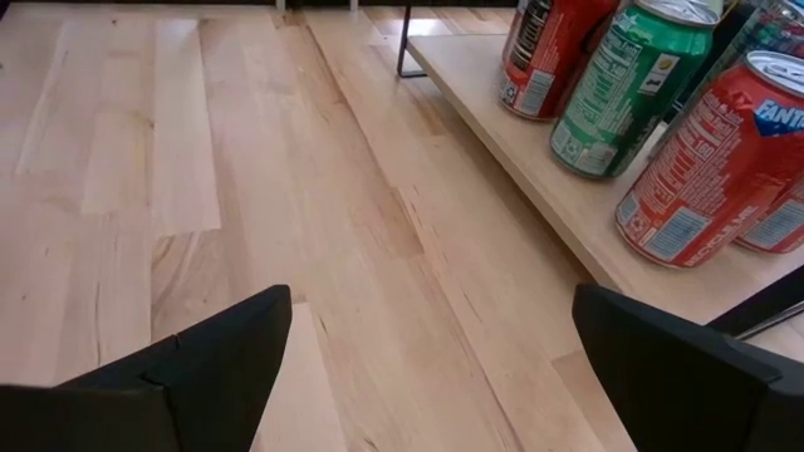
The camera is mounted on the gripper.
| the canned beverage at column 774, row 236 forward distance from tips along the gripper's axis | 0.162 m. |
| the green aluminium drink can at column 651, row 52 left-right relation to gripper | Right. |
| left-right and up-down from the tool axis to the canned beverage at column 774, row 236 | 0.247 m to the right, then 0.047 m down. |
